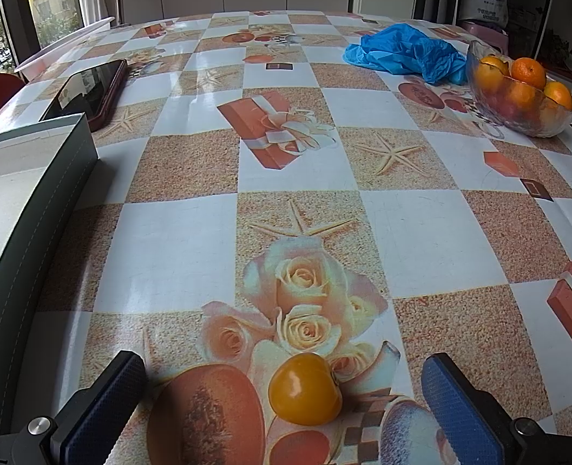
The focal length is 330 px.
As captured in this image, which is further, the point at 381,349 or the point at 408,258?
the point at 408,258

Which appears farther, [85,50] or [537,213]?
[85,50]

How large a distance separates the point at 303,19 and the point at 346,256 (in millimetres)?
473

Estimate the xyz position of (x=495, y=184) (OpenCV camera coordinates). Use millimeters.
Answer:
(136, -34, 186)

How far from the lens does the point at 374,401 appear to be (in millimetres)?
103

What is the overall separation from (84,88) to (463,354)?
37.2cm

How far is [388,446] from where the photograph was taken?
0.300 ft

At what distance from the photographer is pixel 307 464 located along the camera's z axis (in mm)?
88

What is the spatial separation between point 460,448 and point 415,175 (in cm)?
15.2

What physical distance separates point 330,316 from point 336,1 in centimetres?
162.1

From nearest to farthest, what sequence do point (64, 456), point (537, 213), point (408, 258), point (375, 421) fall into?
point (64, 456), point (375, 421), point (408, 258), point (537, 213)

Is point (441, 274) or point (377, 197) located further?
point (377, 197)

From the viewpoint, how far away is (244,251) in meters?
0.15

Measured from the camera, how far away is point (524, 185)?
189 millimetres

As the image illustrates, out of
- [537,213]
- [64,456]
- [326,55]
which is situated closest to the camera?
[64,456]

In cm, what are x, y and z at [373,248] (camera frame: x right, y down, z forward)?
(4.0, 0.7, 14.9)

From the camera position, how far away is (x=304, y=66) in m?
0.30

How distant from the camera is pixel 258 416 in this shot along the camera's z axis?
0.10 meters

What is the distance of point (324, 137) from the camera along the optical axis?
209mm

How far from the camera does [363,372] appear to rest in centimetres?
11.0

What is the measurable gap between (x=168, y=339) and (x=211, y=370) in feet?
0.07

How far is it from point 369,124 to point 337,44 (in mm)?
209

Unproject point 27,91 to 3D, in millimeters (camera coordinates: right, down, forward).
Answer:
(-333, -192, 310)
